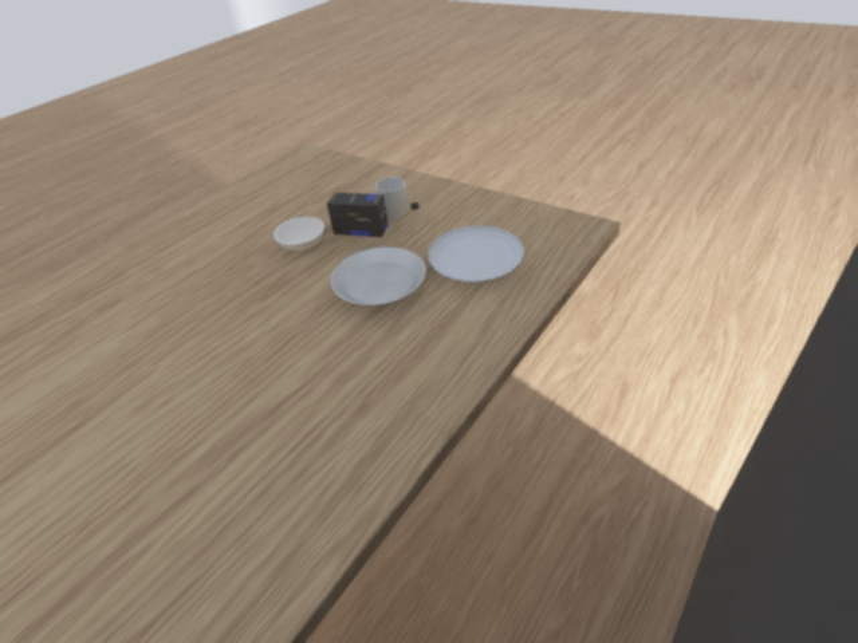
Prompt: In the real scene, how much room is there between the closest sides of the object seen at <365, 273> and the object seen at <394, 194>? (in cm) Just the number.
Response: 11.0

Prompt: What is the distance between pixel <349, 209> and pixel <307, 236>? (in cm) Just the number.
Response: 10.5

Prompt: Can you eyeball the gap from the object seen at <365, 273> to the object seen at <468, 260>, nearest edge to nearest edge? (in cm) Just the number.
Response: 1.4

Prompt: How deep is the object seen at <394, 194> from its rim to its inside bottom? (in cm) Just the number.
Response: 6.6

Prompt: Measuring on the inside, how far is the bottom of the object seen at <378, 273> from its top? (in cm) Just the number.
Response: 1.6

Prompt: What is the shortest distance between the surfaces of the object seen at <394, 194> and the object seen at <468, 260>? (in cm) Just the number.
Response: 11.2

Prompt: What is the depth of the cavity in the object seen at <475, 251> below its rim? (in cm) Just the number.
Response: 1.1

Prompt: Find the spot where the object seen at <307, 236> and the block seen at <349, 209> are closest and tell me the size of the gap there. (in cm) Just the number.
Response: 1.4

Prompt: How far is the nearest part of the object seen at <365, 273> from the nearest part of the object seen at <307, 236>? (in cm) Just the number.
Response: 8.4

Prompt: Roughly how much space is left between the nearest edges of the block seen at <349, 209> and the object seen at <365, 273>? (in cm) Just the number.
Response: 6.3

